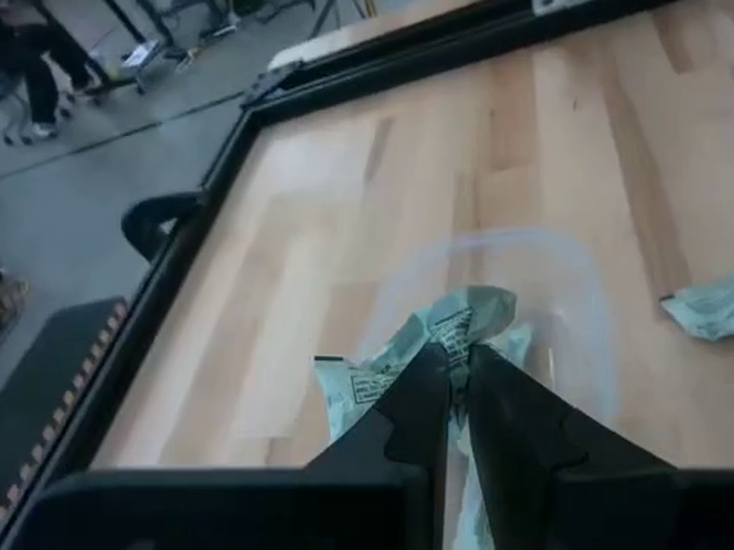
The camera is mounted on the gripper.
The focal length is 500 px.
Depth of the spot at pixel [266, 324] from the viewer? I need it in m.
0.319 m

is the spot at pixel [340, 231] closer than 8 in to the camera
no

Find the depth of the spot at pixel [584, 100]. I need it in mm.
323 mm

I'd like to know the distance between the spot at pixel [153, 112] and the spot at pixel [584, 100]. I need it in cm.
361.0 cm

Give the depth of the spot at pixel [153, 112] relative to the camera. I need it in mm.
3433 mm

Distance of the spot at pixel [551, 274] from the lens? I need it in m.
0.247 m

